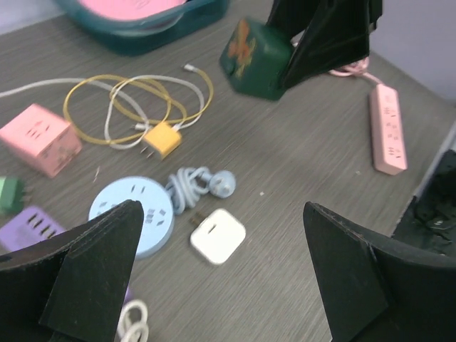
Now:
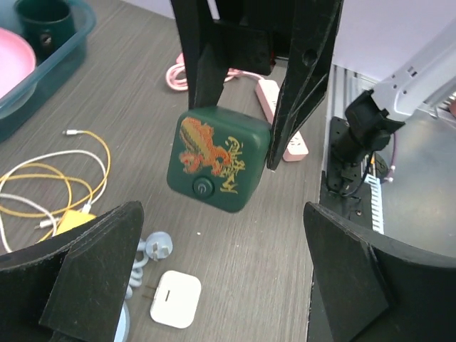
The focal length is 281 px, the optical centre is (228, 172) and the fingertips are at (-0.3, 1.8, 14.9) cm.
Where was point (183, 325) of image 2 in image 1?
[215, 260]
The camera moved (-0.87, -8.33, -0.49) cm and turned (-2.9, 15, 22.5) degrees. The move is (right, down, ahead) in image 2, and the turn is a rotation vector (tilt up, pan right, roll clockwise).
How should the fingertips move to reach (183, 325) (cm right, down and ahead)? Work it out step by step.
In image 1: (215, 260)
Lens distortion: small
Corrected for the turn = (215, 260) rotated by (2.9, -15, -22.5) degrees = (175, 260)
Parallax in y = 260 - 325 = -65 px
Pixels from centre = 260 - 172 = 88 px
Depth = (focal length * move down - pixels from centre * move ahead) / parallax = (281 * (-8.33) - 88 * (-0.49)) / (-65) = (-2340.73 - (-43.12)) / (-65) = -2297.61 / (-65) = 35.3 cm
Right of the camera: about -5.8 cm
Down from the camera: about 19.4 cm
Offset = (right, down, depth) - fingertips = (-5.8, 19.4, 35.3) - (-0.3, 1.8, 14.9) = (-5.5, 17.6, 20.4) cm
Between the fingers? no
